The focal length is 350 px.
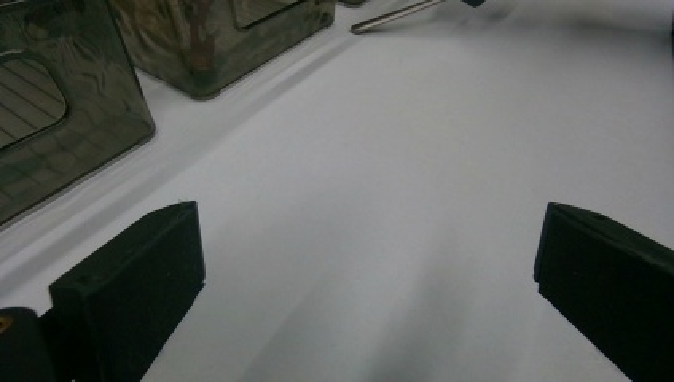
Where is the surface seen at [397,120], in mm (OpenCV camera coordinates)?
(38, -45, 217)

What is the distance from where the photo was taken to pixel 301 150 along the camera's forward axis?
19.3cm

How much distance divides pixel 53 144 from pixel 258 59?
0.429 feet

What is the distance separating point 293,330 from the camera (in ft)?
0.429

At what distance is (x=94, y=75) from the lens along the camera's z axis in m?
0.148

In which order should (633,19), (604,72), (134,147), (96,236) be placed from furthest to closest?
(633,19) > (604,72) > (134,147) > (96,236)

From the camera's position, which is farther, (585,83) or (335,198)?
(585,83)

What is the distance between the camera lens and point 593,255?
0.230ft

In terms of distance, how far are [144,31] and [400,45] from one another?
0.603 feet

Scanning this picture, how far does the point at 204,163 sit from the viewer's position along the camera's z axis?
181 millimetres

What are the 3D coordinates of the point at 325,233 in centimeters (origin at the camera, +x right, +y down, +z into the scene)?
(-0.5, 1.9, 16.0)

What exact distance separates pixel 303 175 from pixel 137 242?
0.119 m

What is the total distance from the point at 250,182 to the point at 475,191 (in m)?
0.118

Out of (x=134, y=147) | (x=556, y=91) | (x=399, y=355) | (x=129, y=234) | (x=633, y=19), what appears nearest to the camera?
(x=129, y=234)

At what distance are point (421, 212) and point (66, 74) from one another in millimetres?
166

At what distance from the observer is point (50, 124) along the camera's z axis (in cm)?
14.3

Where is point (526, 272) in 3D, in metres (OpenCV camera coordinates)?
(0.086, 0.037, 0.155)

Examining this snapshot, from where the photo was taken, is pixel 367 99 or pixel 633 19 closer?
pixel 367 99

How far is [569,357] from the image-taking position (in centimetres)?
13.3

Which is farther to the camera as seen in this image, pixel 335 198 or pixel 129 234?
pixel 335 198

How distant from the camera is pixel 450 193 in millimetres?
182

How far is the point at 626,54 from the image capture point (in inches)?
11.81

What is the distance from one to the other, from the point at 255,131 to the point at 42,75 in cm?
9.5
